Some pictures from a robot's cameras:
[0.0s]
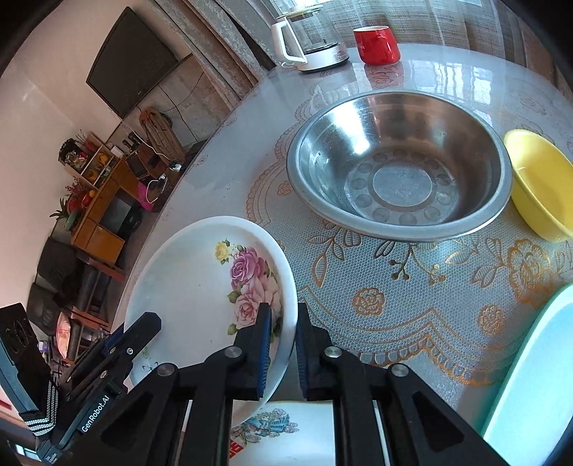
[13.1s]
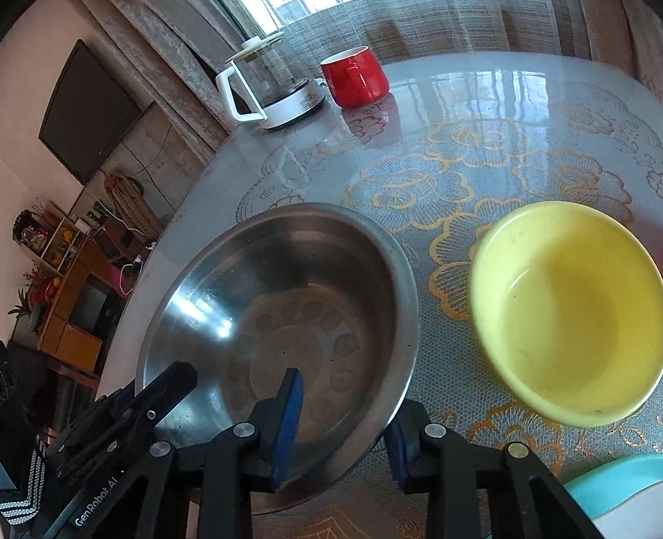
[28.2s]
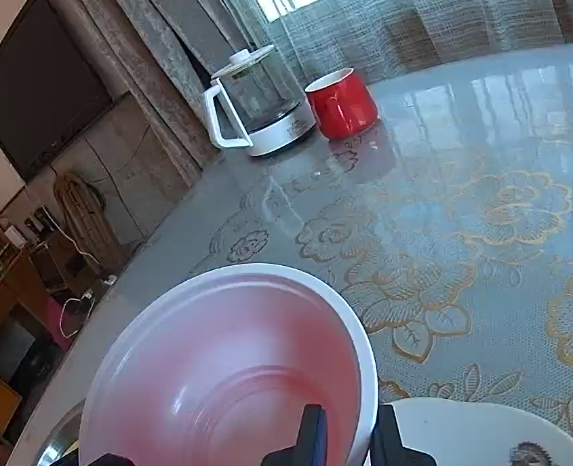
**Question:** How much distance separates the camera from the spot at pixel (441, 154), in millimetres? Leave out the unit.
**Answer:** 438

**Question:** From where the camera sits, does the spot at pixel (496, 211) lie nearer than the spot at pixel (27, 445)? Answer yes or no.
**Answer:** yes

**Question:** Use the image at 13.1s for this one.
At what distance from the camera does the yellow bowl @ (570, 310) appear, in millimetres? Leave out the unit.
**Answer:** 119

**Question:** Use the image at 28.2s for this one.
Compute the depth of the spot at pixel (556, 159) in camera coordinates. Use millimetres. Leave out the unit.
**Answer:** 332

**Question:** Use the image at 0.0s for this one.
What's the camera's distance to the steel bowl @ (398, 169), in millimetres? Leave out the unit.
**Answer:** 177

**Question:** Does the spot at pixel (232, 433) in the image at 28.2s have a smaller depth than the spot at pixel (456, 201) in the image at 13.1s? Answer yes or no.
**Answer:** yes

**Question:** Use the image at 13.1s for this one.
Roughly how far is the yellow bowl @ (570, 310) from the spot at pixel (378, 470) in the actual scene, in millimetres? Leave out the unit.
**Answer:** 142

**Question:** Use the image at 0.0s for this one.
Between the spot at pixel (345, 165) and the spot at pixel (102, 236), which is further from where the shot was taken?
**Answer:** spot at pixel (102, 236)

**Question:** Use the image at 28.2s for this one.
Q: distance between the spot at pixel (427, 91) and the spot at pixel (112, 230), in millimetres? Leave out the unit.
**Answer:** 1722

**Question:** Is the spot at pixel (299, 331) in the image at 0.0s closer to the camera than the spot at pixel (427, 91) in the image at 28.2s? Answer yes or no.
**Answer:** yes

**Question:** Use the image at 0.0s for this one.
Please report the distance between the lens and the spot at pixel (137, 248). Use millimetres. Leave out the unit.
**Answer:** 2038

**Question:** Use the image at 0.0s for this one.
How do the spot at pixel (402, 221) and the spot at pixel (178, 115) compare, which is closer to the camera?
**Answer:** spot at pixel (402, 221)

